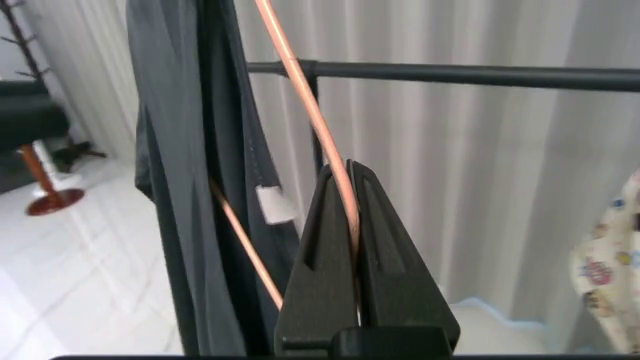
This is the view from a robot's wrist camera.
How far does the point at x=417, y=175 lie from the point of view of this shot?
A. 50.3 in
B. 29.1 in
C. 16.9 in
A
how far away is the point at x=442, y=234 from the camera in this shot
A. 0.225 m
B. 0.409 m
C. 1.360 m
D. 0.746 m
C
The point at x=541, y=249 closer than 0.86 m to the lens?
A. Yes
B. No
B
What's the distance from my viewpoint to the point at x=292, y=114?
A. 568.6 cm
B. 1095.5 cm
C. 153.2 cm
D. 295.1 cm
C
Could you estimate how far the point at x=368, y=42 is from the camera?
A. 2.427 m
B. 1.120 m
B
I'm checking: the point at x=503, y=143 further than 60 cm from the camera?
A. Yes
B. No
A
